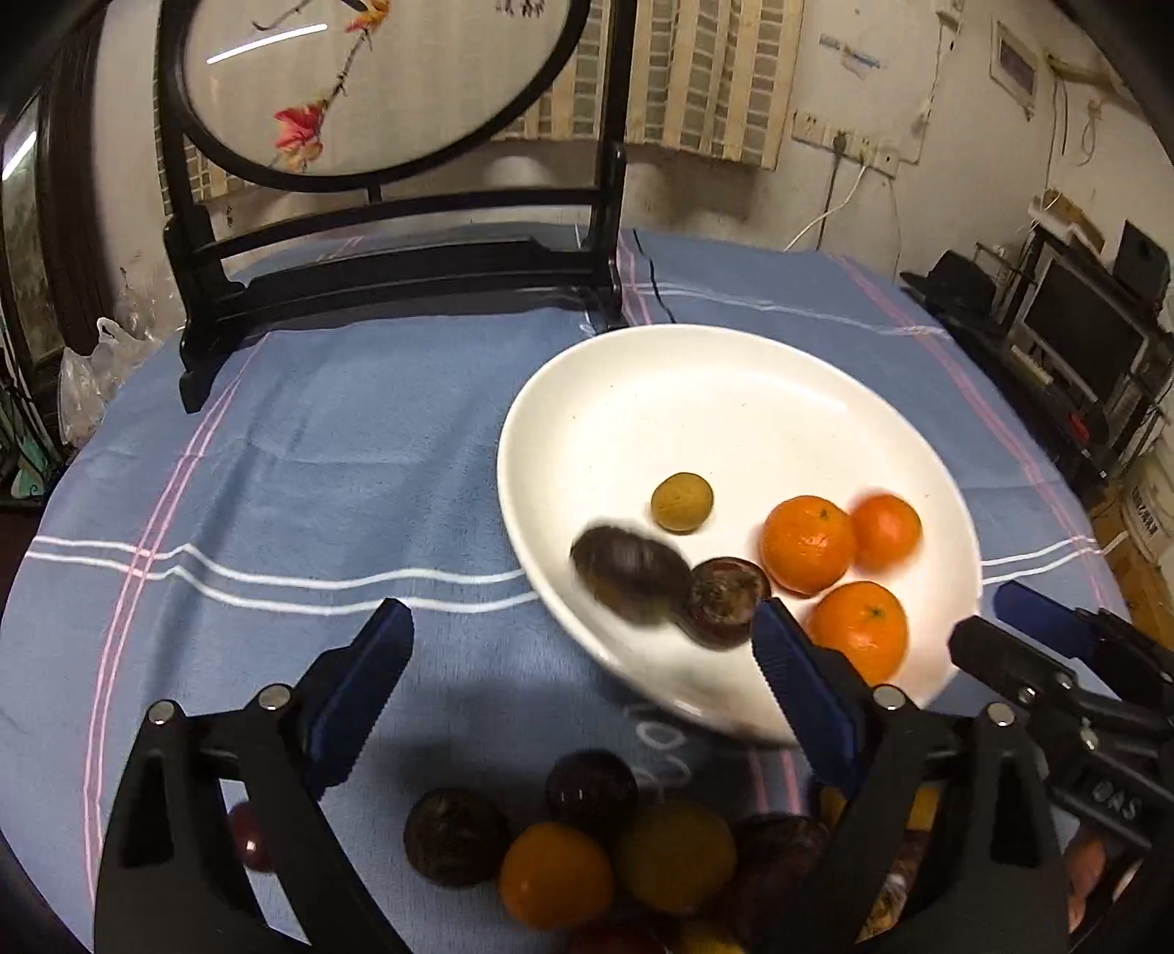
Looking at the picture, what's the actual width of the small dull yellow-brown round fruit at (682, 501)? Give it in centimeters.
2.8cm
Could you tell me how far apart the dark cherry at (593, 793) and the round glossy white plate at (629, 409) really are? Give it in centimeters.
19.7cm
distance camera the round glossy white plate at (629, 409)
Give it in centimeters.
25.3cm
